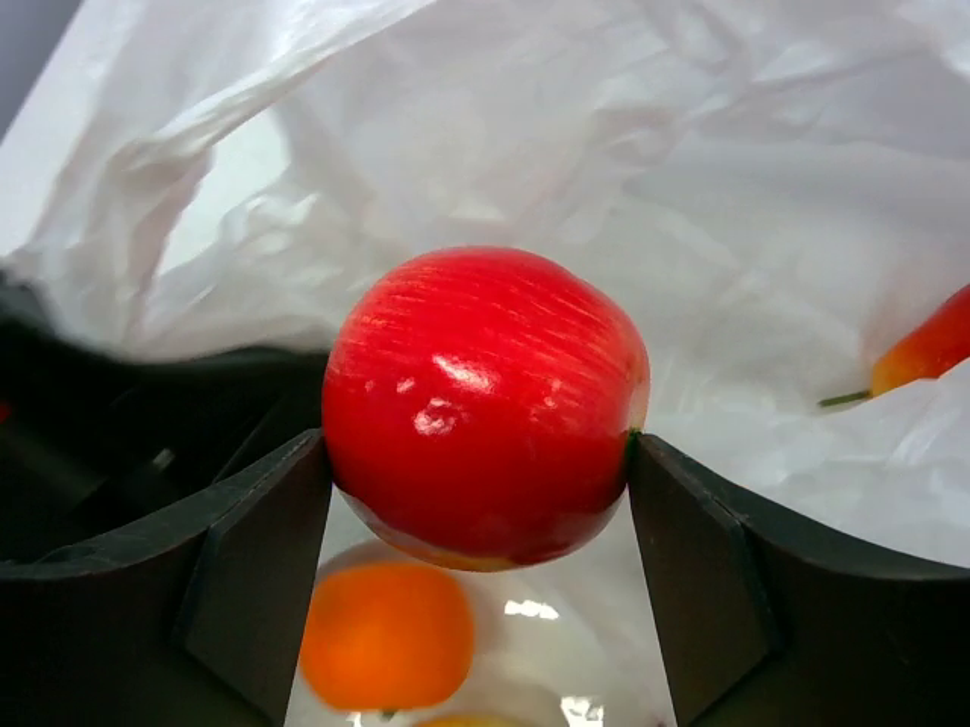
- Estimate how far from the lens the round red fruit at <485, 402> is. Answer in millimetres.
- 125 mm.
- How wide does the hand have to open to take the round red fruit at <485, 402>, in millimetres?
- Around 73 mm across.
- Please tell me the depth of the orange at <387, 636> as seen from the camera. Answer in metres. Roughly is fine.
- Its depth is about 0.23 m.
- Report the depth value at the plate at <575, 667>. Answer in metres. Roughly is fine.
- It's 0.27 m away.
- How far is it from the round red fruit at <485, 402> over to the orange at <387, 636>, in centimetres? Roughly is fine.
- Approximately 15 cm.
